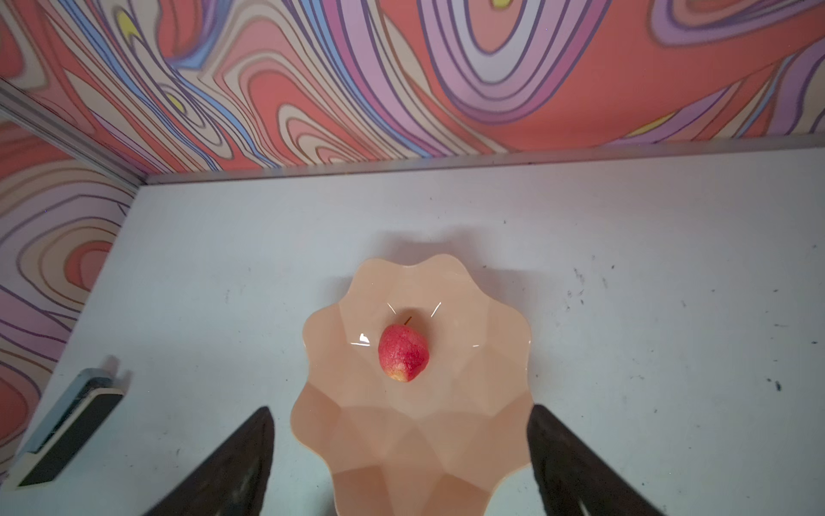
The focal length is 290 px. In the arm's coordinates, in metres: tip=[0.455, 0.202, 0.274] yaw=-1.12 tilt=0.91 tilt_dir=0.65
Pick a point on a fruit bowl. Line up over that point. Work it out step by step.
Fruit bowl: at (419, 445)
Going straight down, the gripper lands at: (450, 402)
Offset right in the image ~ -0.036 m
Offset up in the image ~ -0.039 m
Image right, in the arm's axes = (cos(yaw), sin(yaw)) = (cos(-1.12), sin(-1.12)) = (0.436, -0.900)
Image up, in the arm's axes = (-sin(yaw), cos(yaw)) = (0.900, 0.436)
Move = offset right * image right + offset up * image up = -0.036 * (0.436, -0.900) + (-0.039) * (0.900, 0.436) = (-0.051, 0.015) m
New position = tip + move = (0.455, 0.202) + (-0.051, 0.015) = (0.404, 0.217) m
Distance to move = sqrt((-0.051)**2 + 0.015**2) = 0.053 m
Lined up already (within 0.02 m)? 0.053 >= 0.02, so no
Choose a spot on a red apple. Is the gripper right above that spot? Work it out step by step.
Red apple: at (402, 345)
Going straight down, the gripper lands at: (450, 402)
Offset right in the image ~ -0.044 m
Offset up in the image ~ 0.052 m
Image right, in the arm's axes = (cos(yaw), sin(yaw)) = (cos(-1.12), sin(-1.12)) = (0.436, -0.900)
Image up, in the arm's axes = (-sin(yaw), cos(yaw)) = (0.900, 0.436)
Move = offset right * image right + offset up * image up = -0.044 * (0.436, -0.900) + 0.052 * (0.900, 0.436) = (0.028, 0.062) m
New position = tip + move = (0.455, 0.202) + (0.028, 0.062) = (0.483, 0.264) m
Distance to move = sqrt(0.028**2 + 0.062**2) = 0.068 m
Lined up (within 0.02 m)? 0.068 >= 0.02, so no
